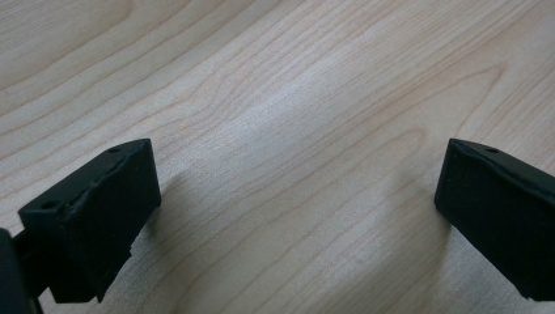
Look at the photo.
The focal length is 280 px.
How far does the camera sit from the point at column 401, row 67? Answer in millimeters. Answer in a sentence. The camera sees the point at column 401, row 67 at a depth of 119 millimeters.
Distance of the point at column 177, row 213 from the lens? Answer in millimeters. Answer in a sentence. The range from the camera to the point at column 177, row 213 is 94 millimeters.
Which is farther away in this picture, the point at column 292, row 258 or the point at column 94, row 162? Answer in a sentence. In this photo, of the point at column 292, row 258 and the point at column 94, row 162, the more distant one is the point at column 292, row 258.
